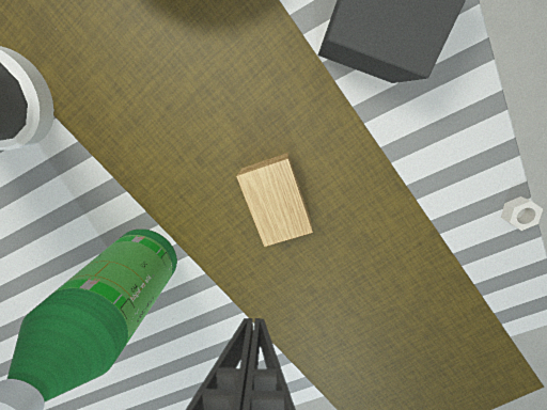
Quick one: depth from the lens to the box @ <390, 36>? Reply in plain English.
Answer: Around 0.188 metres.
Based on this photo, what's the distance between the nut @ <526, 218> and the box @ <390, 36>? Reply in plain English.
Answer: Somewhere around 0.231 metres.
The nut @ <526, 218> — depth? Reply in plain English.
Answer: Estimated at 0.293 metres.
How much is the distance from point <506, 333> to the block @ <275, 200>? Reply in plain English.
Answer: Just about 0.308 metres.
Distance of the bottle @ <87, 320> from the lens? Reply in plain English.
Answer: Looks like 0.206 metres.
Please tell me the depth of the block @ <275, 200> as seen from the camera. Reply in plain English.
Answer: Depth: 0.272 metres.
